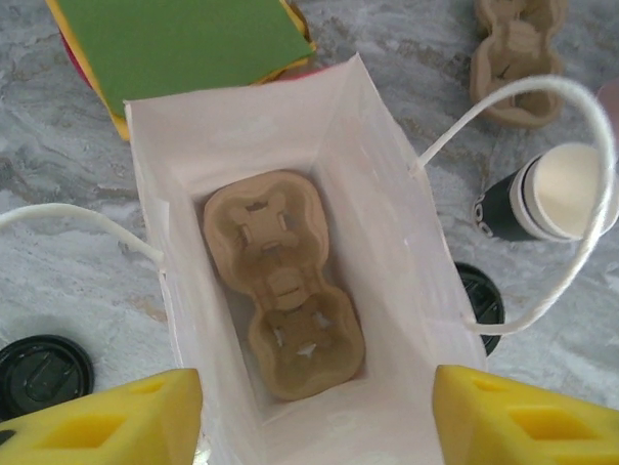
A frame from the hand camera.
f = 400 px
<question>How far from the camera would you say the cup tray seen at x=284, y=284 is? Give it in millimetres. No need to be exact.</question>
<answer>369 millimetres</answer>
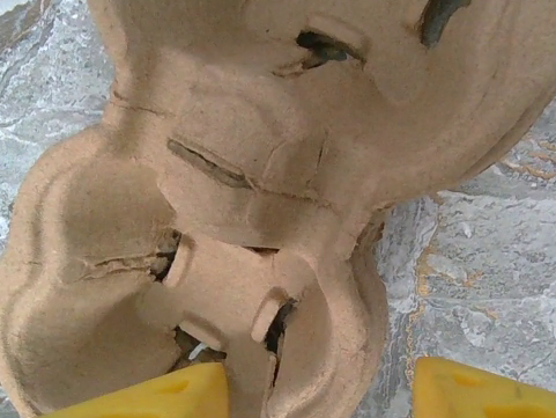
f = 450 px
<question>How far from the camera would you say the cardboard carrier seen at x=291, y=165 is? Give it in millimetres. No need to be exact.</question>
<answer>100 millimetres</answer>
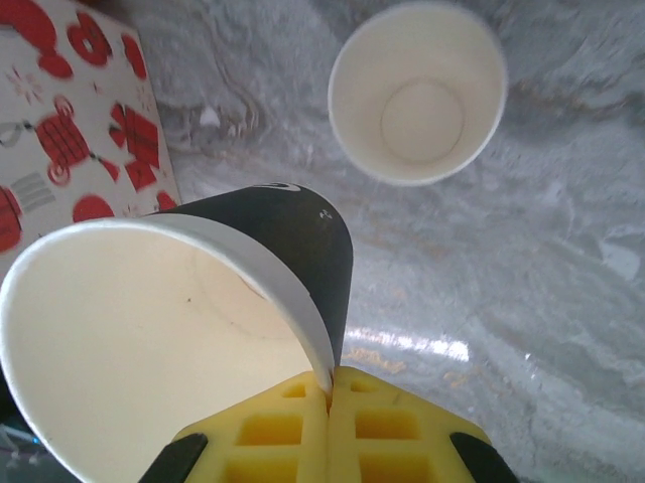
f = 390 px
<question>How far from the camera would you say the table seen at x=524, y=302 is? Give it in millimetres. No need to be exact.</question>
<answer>317 millimetres</answer>
